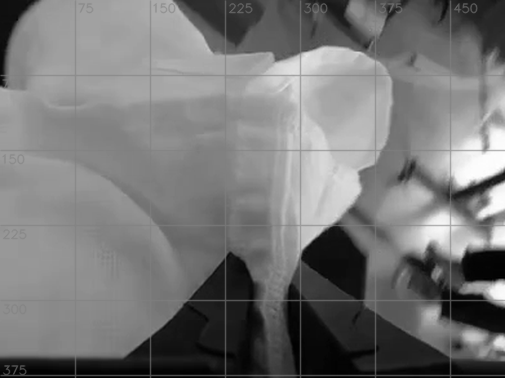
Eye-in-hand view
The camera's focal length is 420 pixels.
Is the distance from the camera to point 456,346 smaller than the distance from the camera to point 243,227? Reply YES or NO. NO
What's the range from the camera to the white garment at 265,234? 10.1cm
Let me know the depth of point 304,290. 8.1cm
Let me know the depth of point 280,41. 237.6cm
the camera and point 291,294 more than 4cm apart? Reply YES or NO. YES
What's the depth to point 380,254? 217.1cm
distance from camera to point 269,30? 235.8cm
